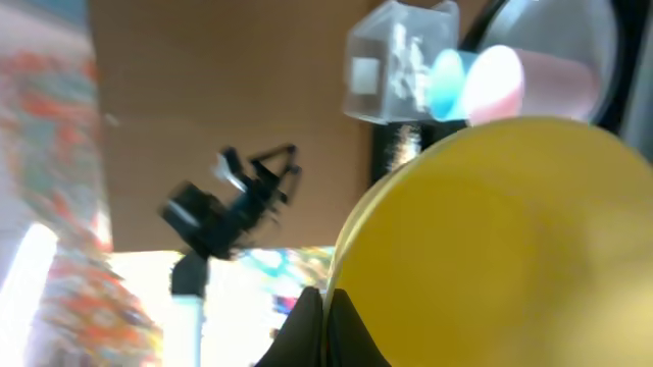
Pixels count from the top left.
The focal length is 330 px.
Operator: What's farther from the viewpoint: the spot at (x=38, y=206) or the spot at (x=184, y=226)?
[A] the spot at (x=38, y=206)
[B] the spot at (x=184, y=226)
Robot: A
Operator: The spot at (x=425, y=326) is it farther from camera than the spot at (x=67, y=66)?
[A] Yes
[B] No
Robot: B
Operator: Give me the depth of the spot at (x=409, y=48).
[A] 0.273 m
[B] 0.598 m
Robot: B
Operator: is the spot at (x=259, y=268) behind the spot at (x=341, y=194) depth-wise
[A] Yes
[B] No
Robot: A
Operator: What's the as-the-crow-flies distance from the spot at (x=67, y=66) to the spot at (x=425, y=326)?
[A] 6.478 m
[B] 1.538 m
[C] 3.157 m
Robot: C
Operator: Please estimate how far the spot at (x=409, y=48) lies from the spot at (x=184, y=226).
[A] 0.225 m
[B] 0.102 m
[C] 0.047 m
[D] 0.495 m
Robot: D
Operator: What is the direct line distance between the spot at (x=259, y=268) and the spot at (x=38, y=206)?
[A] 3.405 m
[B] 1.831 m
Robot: B
